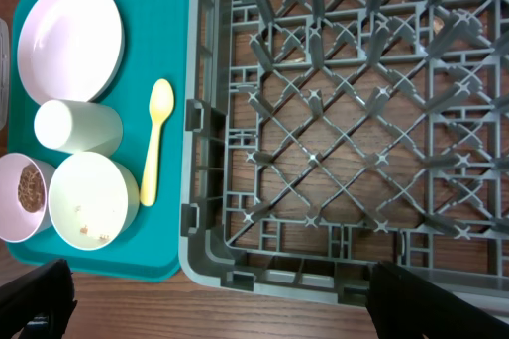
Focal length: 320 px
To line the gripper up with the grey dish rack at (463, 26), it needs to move 183 mm right.
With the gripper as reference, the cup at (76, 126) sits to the left.
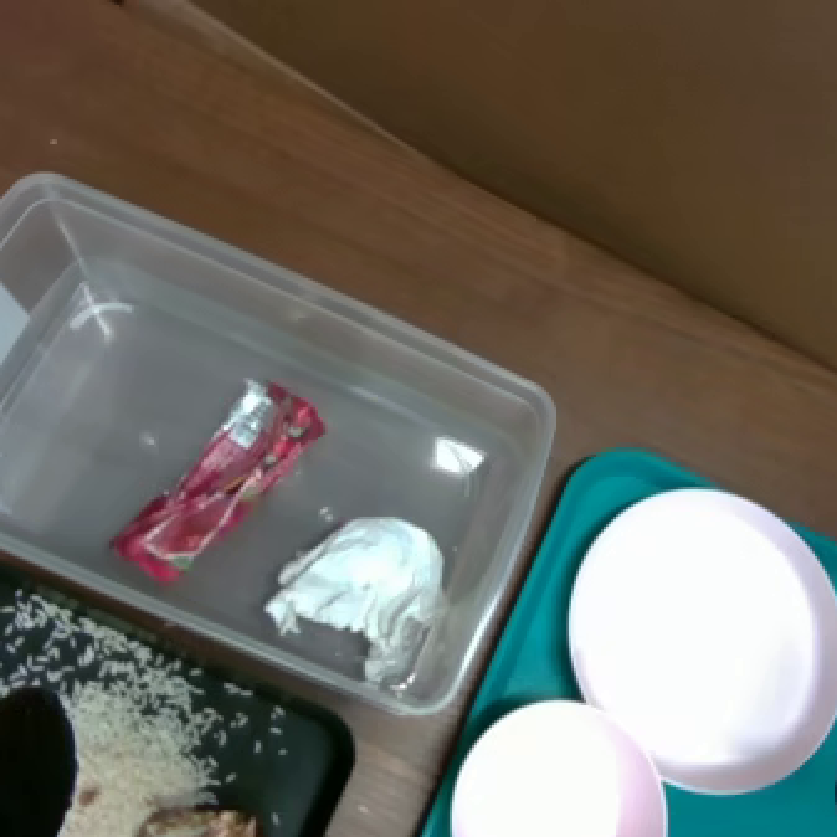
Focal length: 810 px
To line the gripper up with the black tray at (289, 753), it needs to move 98 mm left.
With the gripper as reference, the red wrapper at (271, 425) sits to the left.
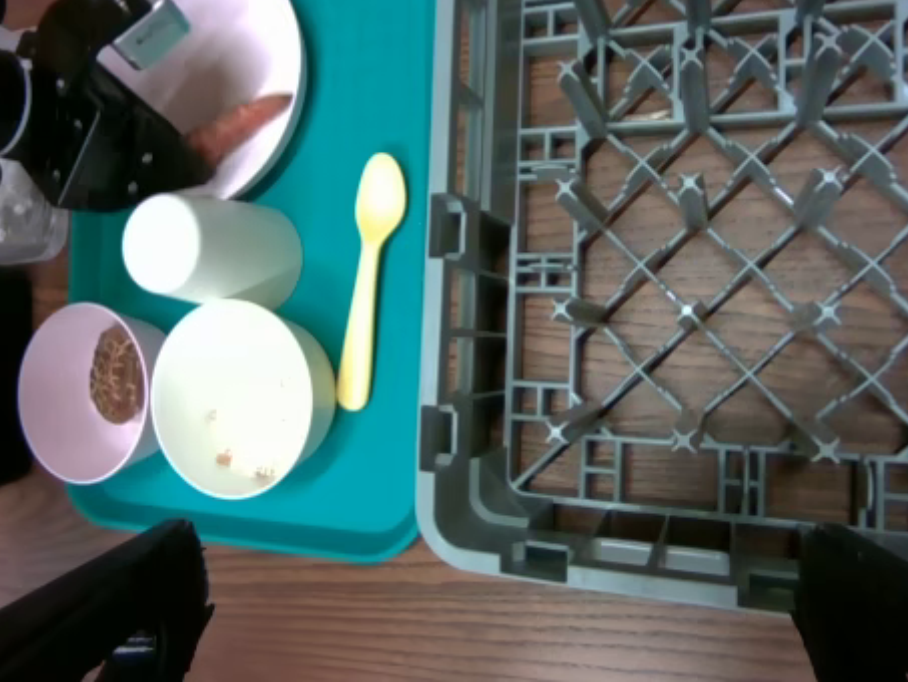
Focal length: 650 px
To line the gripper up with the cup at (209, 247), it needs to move 166 mm left.
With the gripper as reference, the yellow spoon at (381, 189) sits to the left.
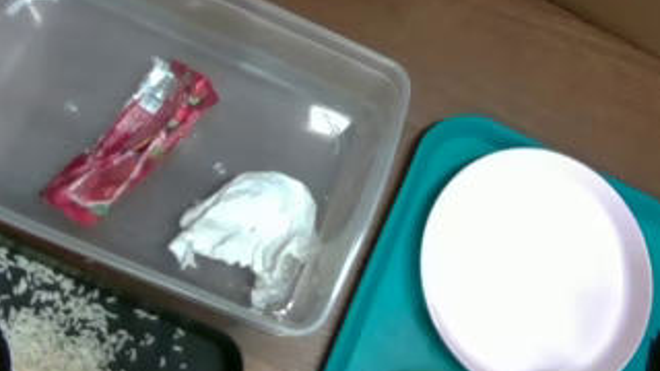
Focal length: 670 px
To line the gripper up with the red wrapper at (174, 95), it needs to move 112 mm left.
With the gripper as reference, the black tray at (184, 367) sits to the left.
